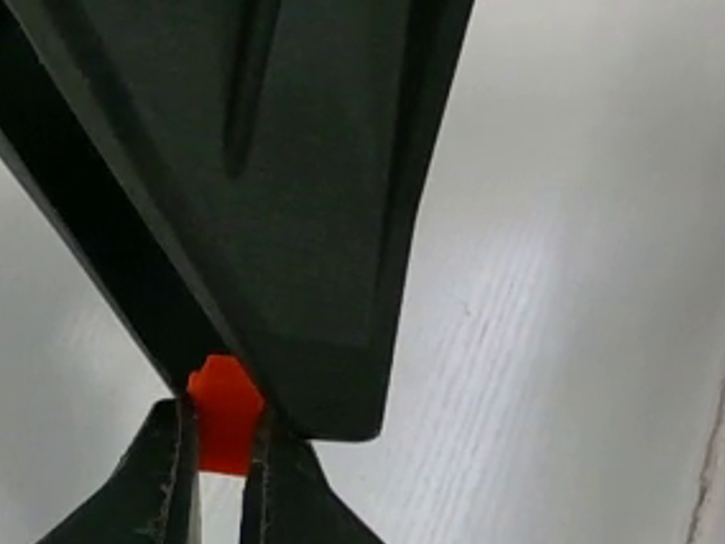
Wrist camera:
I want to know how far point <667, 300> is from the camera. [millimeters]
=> Maybe 454 mm.
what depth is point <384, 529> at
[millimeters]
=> Roughly 379 mm.
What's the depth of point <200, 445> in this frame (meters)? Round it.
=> The depth is 0.13 m.
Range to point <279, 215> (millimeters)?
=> Estimated at 122 mm.
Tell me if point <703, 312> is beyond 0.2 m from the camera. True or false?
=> true
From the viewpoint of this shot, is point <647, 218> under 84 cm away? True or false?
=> true
